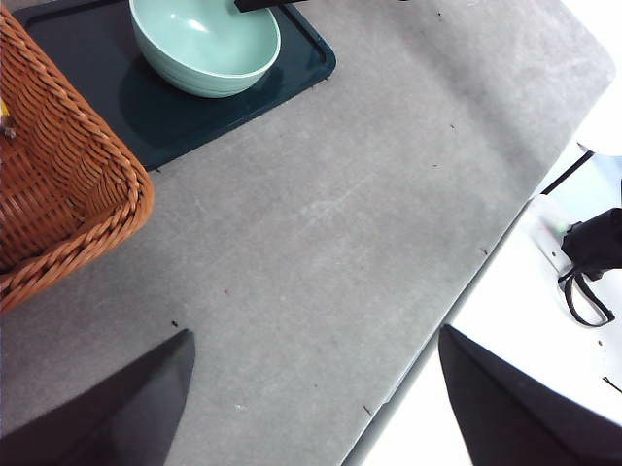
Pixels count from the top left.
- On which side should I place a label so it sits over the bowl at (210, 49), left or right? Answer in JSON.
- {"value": "left"}
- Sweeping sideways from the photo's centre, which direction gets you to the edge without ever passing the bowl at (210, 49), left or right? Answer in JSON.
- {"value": "right"}
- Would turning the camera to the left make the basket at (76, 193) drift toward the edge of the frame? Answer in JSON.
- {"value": "no"}
